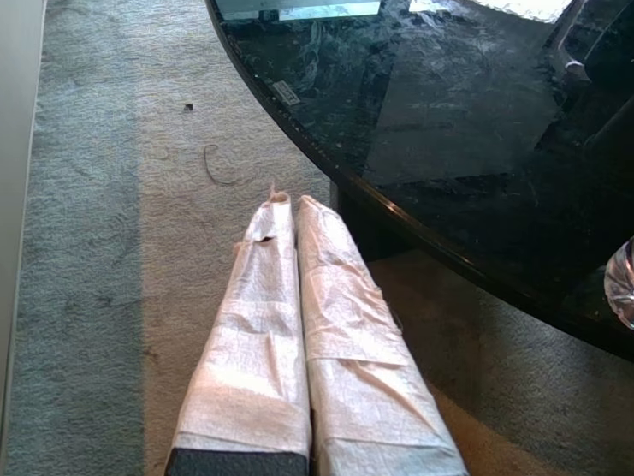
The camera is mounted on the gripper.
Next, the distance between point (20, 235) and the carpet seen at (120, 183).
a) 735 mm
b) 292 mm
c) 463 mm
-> b) 292 mm
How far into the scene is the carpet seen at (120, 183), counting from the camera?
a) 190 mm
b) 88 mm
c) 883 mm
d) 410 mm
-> c) 883 mm
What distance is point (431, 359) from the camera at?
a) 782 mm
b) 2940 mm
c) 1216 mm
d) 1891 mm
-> a) 782 mm
